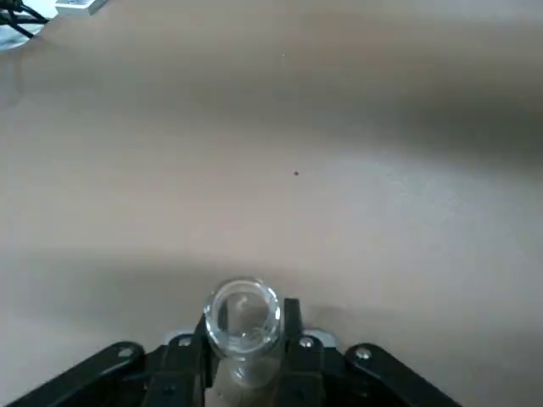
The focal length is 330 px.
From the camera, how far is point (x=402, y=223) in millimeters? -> approximately 202 mm
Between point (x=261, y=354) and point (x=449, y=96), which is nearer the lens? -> point (x=261, y=354)
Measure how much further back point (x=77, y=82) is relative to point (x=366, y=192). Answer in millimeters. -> approximately 79 mm
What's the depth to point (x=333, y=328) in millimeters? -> approximately 167 mm
